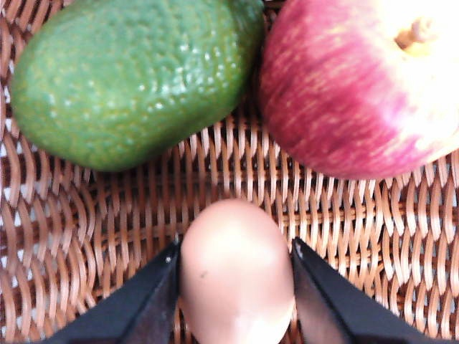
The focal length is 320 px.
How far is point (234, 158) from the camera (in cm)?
14.3
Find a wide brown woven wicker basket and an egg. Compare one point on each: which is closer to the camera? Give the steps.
Wide brown woven wicker basket: at (80, 228), depth ≈ 13.2 cm
Egg: at (238, 299), depth ≈ 9.6 cm
Depths: 9.6 < 13.2
Closer: egg
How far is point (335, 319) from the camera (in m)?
0.078
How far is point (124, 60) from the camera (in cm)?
8.4
